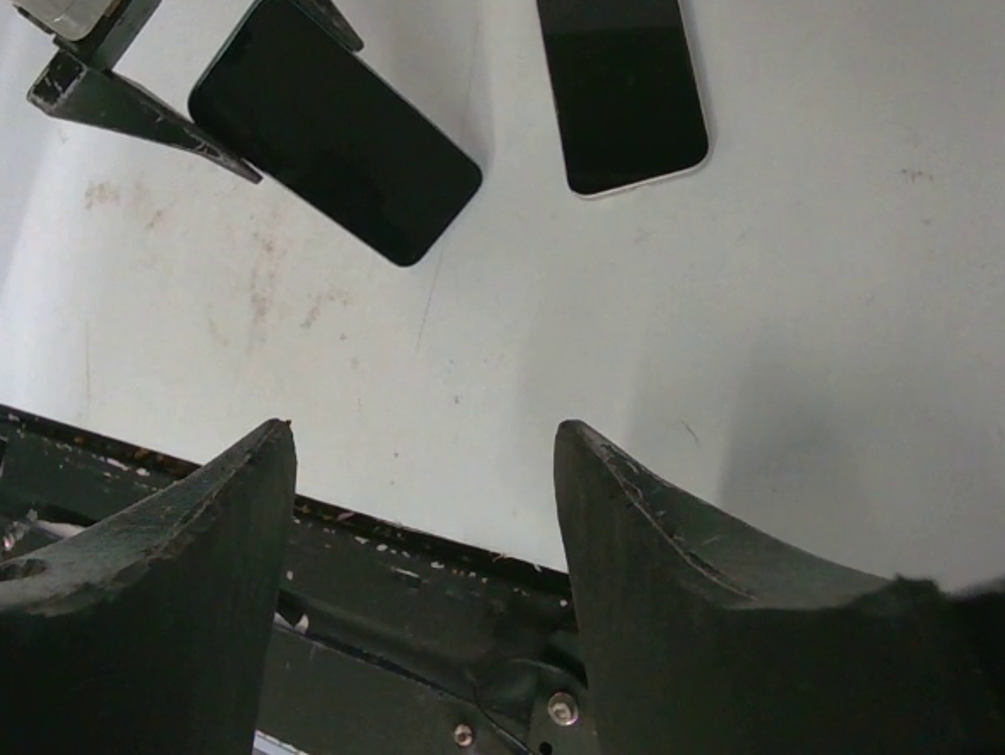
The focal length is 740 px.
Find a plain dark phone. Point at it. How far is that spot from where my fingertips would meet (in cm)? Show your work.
Where the fingertips would meet: at (421, 435), depth: about 14.9 cm
Plain dark phone: at (290, 99), depth: about 33.9 cm
Forward = object depth - fingertip depth = 33.9 - 14.9 = 19.0 cm
Right of the fingertips: about -6.2 cm
Down from the fingertips: about -13.2 cm
Distance = sqrt(forward^2 + right^2 + down^2) = sqrt(19.0^2 + (-6.2)^2 + (-13.2)^2) = 24.0 cm
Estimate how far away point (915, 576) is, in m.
0.298
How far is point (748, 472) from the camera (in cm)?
32.9
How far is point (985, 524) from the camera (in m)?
0.291
